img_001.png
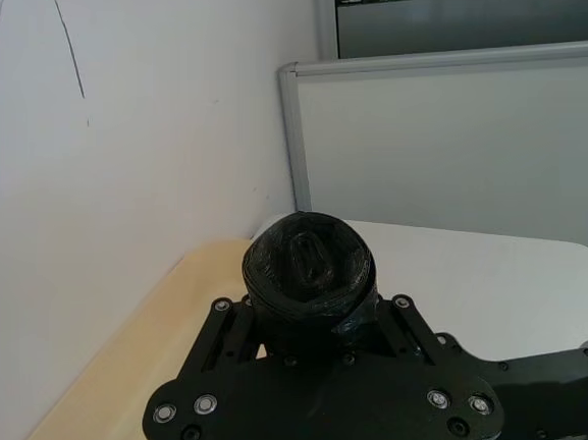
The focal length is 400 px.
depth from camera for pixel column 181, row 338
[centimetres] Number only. 52.5
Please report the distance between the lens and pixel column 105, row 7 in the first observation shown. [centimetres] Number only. 40.3
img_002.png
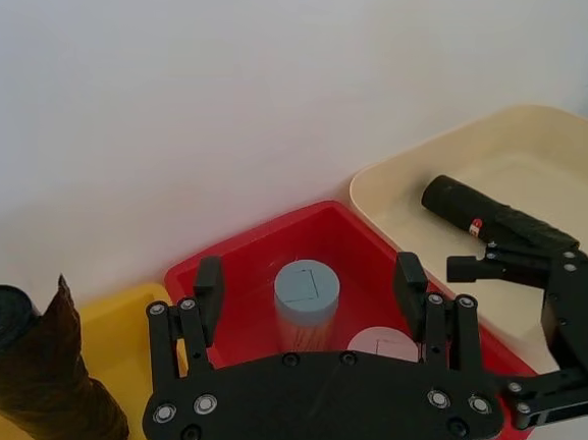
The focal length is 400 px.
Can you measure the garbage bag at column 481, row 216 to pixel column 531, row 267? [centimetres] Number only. 26.5
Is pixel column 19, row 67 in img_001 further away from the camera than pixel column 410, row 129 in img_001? No.
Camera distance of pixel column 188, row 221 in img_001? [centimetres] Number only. 56.5
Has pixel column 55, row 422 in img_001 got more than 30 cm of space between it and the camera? Yes.
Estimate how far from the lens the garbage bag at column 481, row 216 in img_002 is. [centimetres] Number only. 47.1
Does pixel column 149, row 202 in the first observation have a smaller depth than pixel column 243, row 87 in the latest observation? No.
